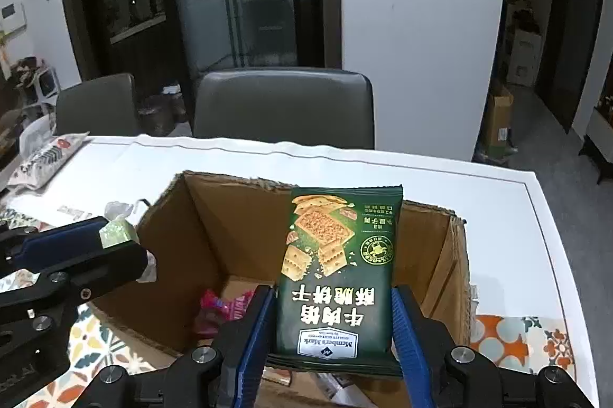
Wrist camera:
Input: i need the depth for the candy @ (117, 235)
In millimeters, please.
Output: 140 mm.
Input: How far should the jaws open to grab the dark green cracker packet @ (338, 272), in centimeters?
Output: 4.1 cm.
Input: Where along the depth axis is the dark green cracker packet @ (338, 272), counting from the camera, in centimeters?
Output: 11.9 cm.
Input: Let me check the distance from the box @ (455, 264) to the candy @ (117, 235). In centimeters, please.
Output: 20.5 cm.
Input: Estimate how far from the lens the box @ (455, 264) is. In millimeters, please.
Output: 206 mm.
